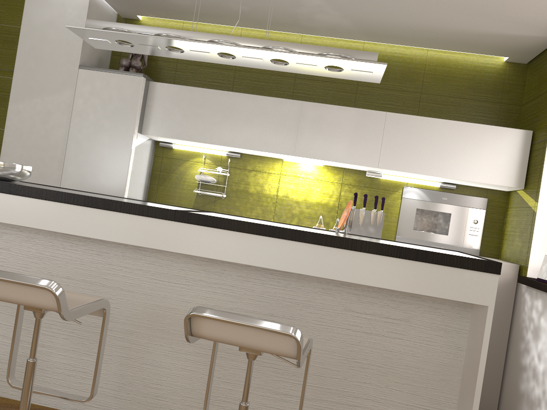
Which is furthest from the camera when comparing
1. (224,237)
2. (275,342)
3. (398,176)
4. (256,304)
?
(398,176)

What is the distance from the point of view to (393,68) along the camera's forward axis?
12.8 ft

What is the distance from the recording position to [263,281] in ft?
7.77

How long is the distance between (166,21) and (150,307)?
8.99 feet

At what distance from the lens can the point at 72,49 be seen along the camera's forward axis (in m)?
3.73

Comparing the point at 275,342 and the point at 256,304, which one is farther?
the point at 256,304

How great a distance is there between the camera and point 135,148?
373 cm

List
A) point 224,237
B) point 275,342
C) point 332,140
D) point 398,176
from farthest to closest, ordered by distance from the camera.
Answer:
point 398,176, point 332,140, point 224,237, point 275,342

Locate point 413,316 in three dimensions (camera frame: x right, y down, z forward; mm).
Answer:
(673, 539, 2283)

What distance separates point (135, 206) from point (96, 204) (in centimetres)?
19

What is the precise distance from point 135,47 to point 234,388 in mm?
1916

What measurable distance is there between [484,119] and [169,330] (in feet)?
9.68

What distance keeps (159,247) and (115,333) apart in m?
0.59

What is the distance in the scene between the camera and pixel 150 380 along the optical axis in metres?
2.42

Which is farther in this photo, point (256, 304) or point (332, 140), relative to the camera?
point (332, 140)

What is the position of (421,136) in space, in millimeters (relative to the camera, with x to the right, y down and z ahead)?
(1109, -513, 3543)

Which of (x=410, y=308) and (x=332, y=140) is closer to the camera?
(x=410, y=308)

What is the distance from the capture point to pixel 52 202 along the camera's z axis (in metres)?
2.29

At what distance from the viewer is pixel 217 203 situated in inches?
159

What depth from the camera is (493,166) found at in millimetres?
3479

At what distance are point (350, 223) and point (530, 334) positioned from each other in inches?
56.9

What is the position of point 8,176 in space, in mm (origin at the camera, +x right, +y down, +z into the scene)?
(-1449, -156, 2589)

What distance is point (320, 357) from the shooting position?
2.33 m
